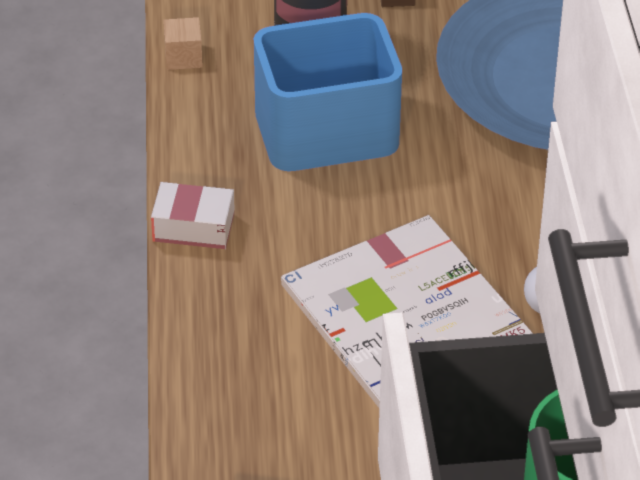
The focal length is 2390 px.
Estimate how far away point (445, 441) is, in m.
1.45
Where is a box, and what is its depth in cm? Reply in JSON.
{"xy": [192, 215], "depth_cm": 198.7}
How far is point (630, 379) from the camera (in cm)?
111.9
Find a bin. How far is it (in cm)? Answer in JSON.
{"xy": [330, 110], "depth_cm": 203.0}
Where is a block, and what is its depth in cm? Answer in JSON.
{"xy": [182, 43], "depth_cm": 214.4}
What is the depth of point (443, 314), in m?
1.94
